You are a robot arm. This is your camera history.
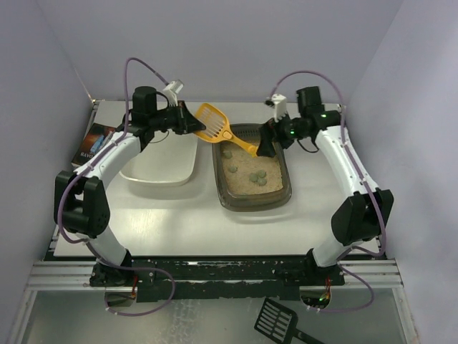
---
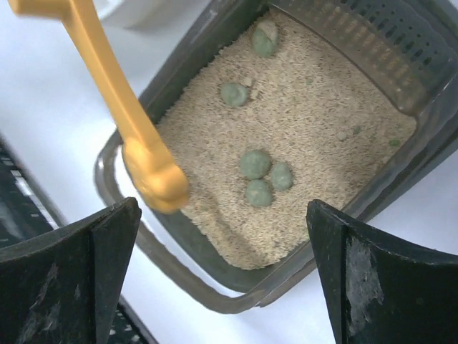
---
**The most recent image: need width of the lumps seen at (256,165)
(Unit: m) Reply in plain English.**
Close to 0.036 metres.

